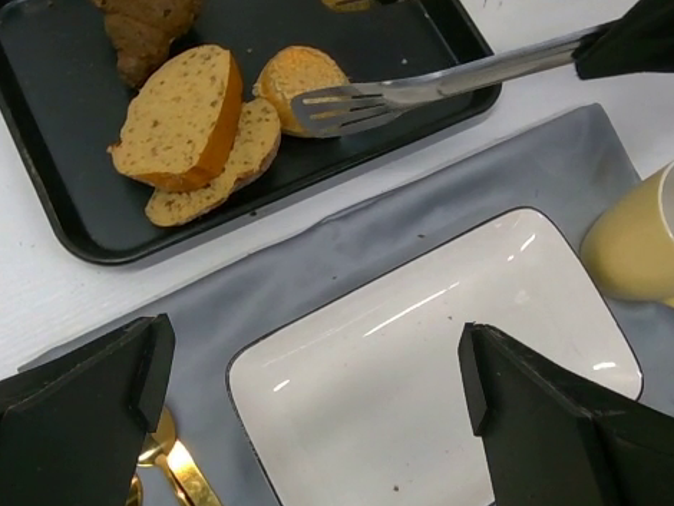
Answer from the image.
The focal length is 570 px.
How far does the surface at column 50, row 273 lie from the point of view of this shot in cm? No need to be exact.
35 cm
how much further back is the surface at column 359, row 60 compared to the surface at column 303, row 453
In cm, please. No need to be exact.
11 cm
Estimate how far from the lens the surface at column 611, row 459 is. In cm, please. No need to be exact.
7 cm
